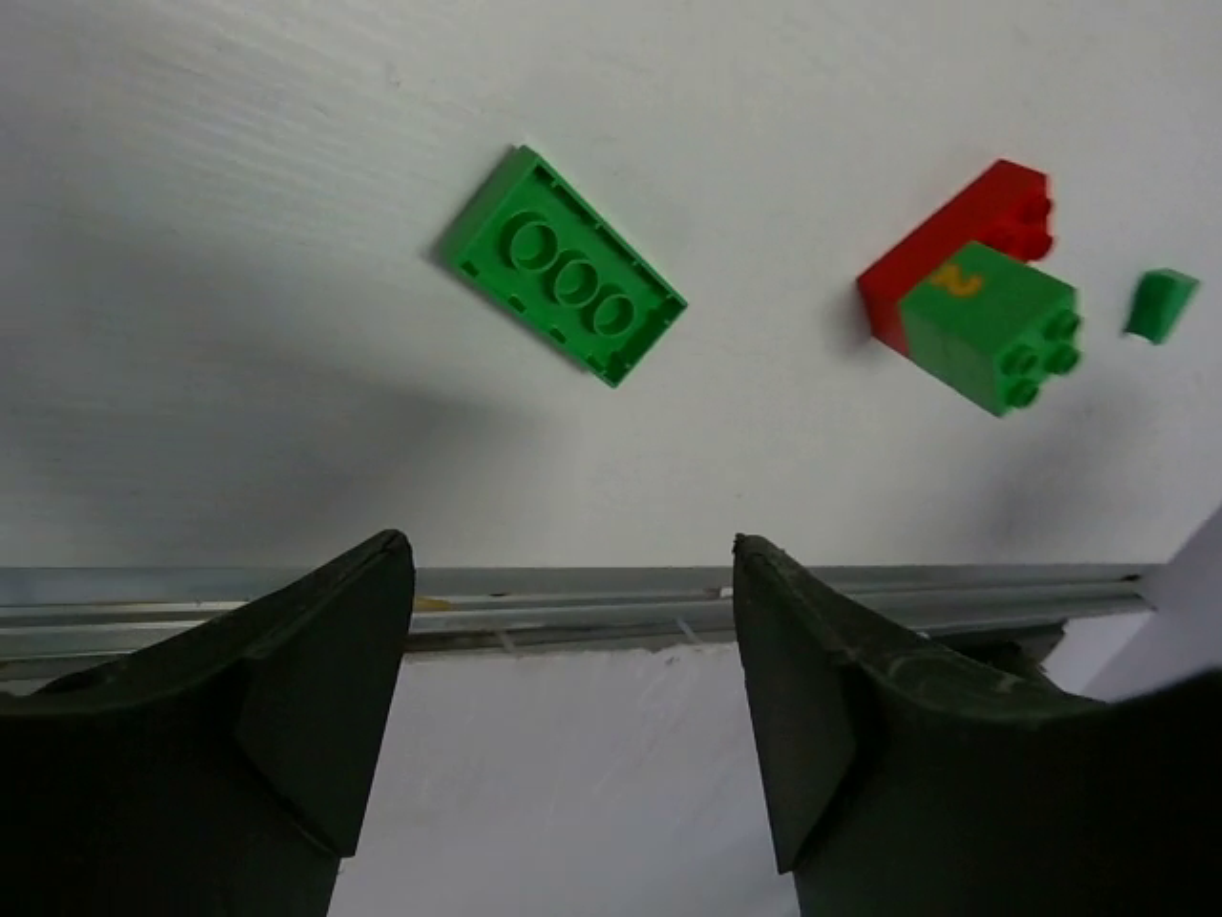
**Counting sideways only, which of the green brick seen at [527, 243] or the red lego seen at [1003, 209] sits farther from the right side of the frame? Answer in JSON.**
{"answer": "the green brick"}

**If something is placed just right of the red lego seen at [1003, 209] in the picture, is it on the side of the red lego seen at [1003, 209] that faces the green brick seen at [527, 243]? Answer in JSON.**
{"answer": "no"}

